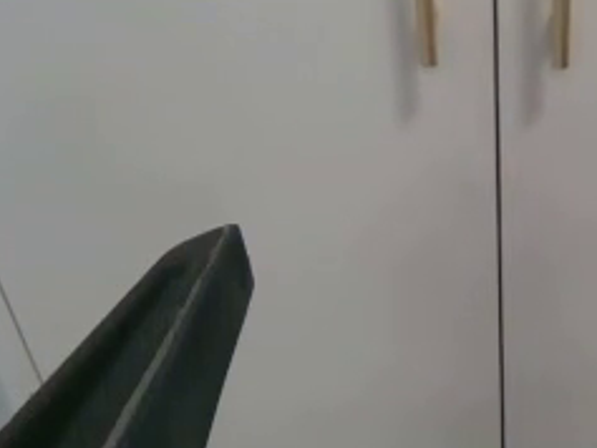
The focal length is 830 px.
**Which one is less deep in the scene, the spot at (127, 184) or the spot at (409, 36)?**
The spot at (409, 36) sits closer.

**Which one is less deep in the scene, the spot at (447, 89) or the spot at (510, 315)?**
The spot at (447, 89) sits closer.

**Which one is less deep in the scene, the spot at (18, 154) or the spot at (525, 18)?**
The spot at (525, 18) sits closer.

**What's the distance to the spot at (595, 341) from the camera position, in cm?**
Around 60.7 centimetres.

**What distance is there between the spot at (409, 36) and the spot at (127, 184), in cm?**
Estimated: 22.6 centimetres.

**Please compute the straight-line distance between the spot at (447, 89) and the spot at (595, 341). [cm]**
Roughly 23.4 centimetres.

